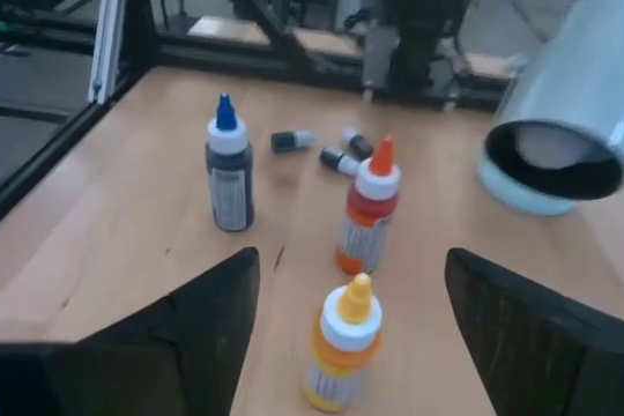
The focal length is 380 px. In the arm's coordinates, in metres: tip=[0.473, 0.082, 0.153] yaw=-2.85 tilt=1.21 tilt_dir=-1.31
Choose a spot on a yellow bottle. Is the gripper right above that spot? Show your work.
Yellow bottle: at (341, 348)
Going straight down, the gripper lands: below the image
Error right in the image ~ 0.004 m
Error up in the image ~ 0.017 m
Image right, in the arm's axes = (cos(yaw), sin(yaw)) = (cos(-2.85), sin(-2.85)) = (-0.958, -0.287)
Image up, in the arm's axes = (-sin(yaw), cos(yaw)) = (0.287, -0.958)
Move = error right * image right + error up * image up = 0.004 * (-0.958, -0.287) + 0.017 * (0.287, -0.958) = (0.001, -0.017) m
New position = tip + move = (0.473, 0.082) + (0.001, -0.017) = (0.474, 0.065) m
Distance to move = sqrt(0.001**2 + (-0.017)**2) = 0.017 m
Lined up (within 0.02 m)? 0.017 < 0.02, so yes
